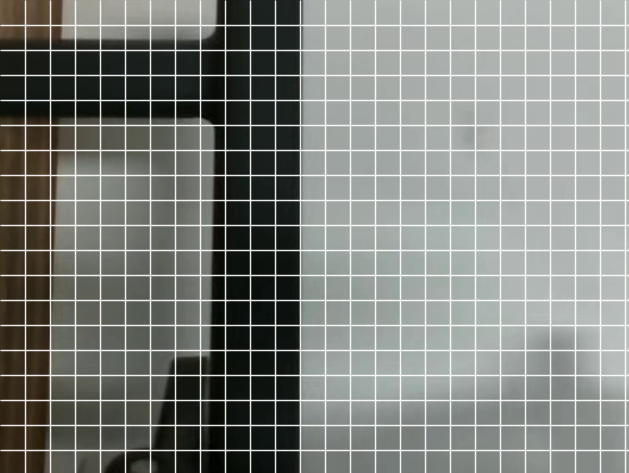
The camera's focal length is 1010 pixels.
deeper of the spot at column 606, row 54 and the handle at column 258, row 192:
the spot at column 606, row 54
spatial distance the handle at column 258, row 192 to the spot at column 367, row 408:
3.1 inches
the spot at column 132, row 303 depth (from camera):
8.9 inches
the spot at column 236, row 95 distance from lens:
6.5 inches
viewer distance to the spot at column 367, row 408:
8.8 inches
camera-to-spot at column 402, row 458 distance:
8.7 inches
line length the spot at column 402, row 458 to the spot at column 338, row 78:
3.4 inches
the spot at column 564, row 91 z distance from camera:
9.3 inches
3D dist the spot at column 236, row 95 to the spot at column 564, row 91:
3.9 inches
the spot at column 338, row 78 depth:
9.3 inches
